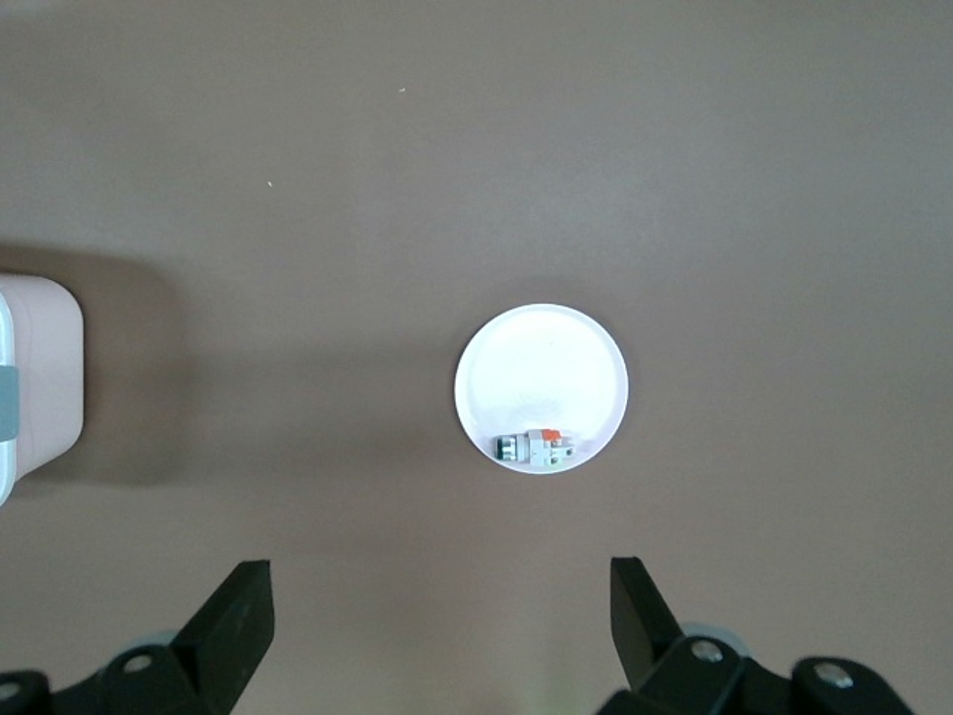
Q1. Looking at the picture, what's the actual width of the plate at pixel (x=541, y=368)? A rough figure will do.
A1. 19 cm

